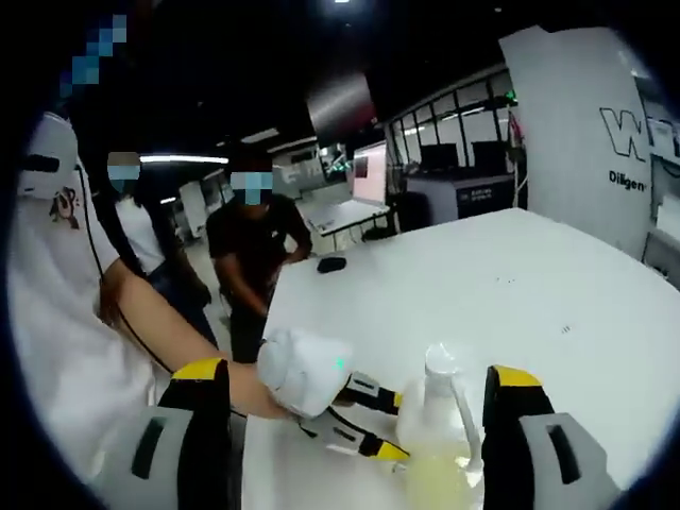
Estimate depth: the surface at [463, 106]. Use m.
About 2.574m.
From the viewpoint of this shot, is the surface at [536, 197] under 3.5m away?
Yes
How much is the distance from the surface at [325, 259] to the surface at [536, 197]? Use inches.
Close to 103.2in.
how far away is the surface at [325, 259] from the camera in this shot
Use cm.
About 81.8cm.
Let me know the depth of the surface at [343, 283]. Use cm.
About 66.5cm from the camera.
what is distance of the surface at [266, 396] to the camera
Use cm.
Close to 18.1cm.
